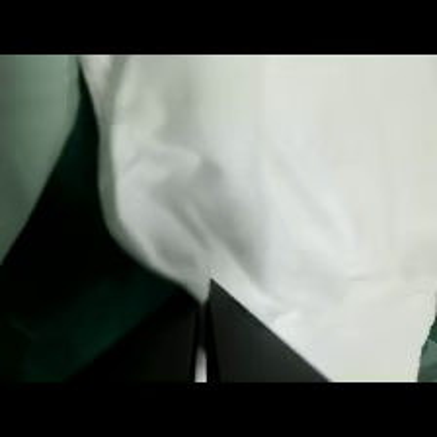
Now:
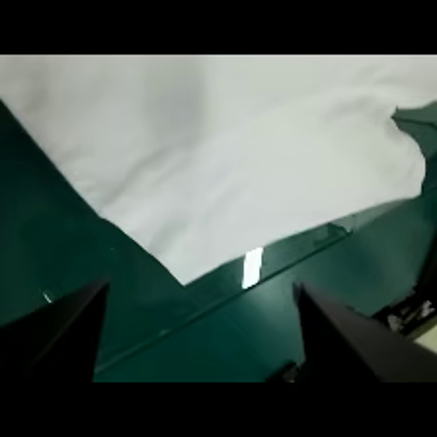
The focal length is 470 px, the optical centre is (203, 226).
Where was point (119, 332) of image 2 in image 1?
out of view
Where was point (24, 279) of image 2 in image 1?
out of view
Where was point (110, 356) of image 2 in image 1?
out of view
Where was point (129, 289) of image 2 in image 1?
out of view
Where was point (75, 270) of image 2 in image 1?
out of view
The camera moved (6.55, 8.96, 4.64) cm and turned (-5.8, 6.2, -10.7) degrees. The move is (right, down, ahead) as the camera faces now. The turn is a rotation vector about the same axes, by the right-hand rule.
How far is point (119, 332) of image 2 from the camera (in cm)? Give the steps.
In image 1: out of view, so can't triangulate
Depth by eye ≈ 32.1 cm
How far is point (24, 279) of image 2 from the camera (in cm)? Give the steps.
In image 1: out of view, so can't triangulate
Depth by eye ≈ 25.9 cm
